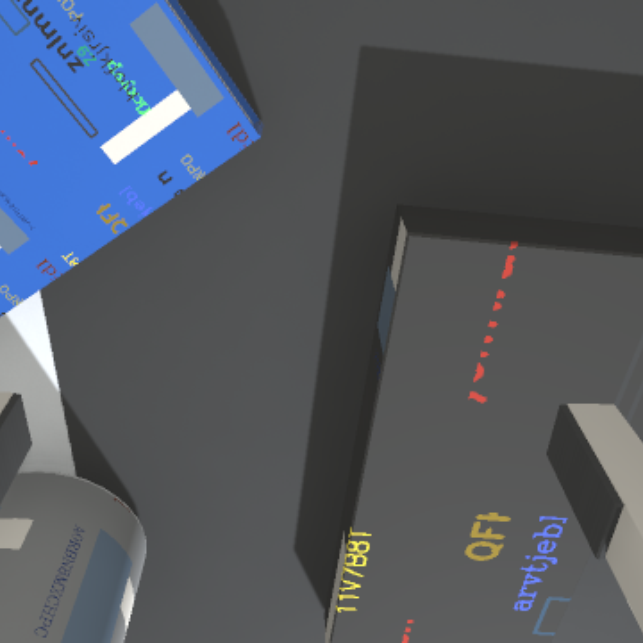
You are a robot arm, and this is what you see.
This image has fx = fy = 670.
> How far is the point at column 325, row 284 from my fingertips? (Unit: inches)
3.6 in.
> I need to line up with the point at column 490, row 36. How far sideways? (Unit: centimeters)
Close to 5.4 cm right.
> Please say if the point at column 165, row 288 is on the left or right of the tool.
I'd say left.
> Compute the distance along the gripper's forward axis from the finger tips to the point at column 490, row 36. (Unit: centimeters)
Approx. 8.9 cm.
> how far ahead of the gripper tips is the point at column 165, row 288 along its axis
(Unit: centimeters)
Approximately 8.9 cm.
